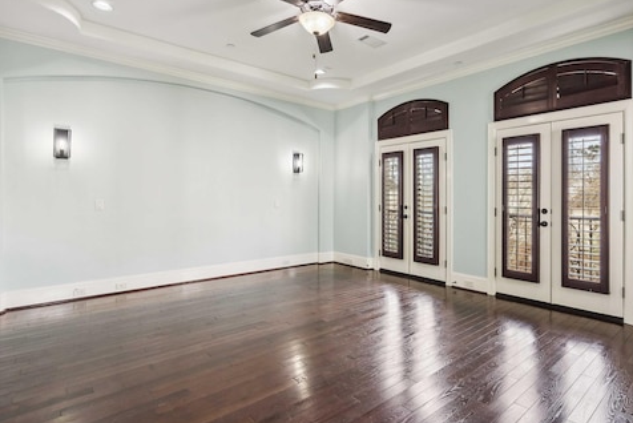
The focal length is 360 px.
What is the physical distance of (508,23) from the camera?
4060mm

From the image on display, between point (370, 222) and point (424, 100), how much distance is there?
94.7 inches

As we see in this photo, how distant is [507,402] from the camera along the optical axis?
2.36 m

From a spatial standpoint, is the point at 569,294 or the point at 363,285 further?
the point at 363,285

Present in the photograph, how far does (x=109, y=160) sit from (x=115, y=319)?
2.22 metres

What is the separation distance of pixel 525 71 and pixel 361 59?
2278mm

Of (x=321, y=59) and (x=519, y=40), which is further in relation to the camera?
(x=321, y=59)

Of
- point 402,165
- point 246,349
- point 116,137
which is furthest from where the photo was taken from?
point 402,165

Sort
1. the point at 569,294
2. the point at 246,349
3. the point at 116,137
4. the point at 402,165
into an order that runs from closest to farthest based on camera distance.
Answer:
the point at 246,349
the point at 569,294
the point at 116,137
the point at 402,165

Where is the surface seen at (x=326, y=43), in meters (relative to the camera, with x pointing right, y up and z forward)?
(0.12, 1.75, 3.71)

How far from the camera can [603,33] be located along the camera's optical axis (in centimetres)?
382

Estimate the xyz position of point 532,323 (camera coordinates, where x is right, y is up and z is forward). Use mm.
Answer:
(2377, -1227, 3830)

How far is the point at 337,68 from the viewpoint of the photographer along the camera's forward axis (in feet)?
19.0

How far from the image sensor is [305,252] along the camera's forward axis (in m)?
7.25

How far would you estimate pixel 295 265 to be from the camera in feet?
23.3

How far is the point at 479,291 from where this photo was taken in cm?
507

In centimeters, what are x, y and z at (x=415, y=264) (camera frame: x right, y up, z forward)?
(169, -88, 601)

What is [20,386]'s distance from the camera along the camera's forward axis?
2.78 m

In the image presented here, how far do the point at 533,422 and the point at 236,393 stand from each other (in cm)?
194

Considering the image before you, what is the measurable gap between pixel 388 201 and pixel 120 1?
4.73m

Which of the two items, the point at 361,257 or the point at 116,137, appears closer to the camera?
the point at 116,137

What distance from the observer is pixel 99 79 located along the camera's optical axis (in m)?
5.02

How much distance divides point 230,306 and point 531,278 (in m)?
3.83
